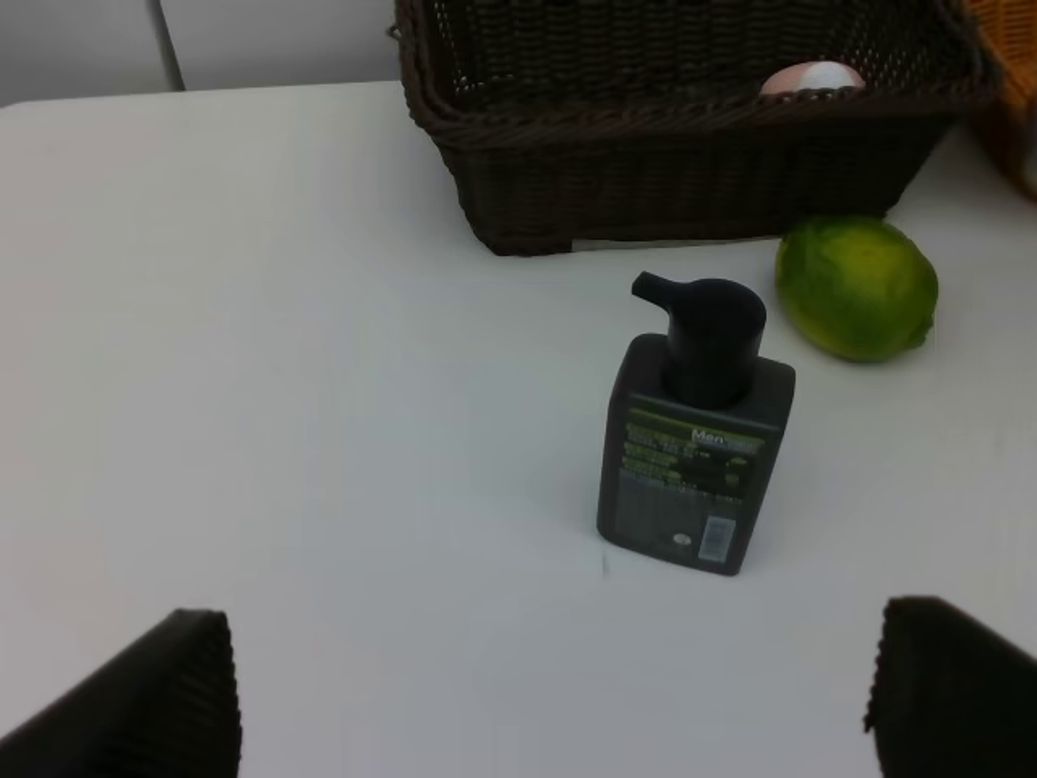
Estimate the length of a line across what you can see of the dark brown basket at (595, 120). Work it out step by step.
Real size ≈ 25.8 cm
Opposite edges: (422, 127), (947, 127)
Size in pixels = 947 - 422 = 525 px
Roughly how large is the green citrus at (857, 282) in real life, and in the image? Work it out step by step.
Real size ≈ 6.9 cm
Opposite edges: (857, 218), (857, 360)
Size in pixels = 360 - 218 = 142 px
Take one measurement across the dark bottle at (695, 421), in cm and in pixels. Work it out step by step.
Real size ≈ 6.1 cm
Opposite edges: (609, 404), (781, 438)
Size in pixels = √((781 - 609)² + (438 - 404)²) = 175 px
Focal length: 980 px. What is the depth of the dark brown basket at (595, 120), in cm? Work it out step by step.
Distance from the camera = focal length × real size / size in pixels = 980 × 25.8 / 525 = 48.2 cm
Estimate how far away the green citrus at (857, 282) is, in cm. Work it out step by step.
Distance from the camera = focal length × real size / size in pixels = 980 × 6.9 / 142 = 47.6 cm
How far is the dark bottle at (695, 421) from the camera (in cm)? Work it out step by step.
Distance from the camera = focal length × real size / size in pixels = 980 × 6.1 / 175 = 34.2 cm
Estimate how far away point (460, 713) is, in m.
0.374
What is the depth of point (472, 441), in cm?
45.7
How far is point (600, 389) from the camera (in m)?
0.479
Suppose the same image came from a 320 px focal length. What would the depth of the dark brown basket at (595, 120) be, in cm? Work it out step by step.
Distance from the camera = focal length × real size / size in pixels = 320 × 25.8 / 525 = 15.7 cm
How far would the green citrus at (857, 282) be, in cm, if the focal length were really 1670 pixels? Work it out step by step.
Distance from the camera = focal length × real size / size in pixels = 1670 × 6.9 / 142 = 81.1 cm
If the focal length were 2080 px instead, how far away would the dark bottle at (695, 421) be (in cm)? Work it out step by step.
Distance from the camera = focal length × real size / size in pixels = 2080 × 6.1 / 175 = 72.5 cm
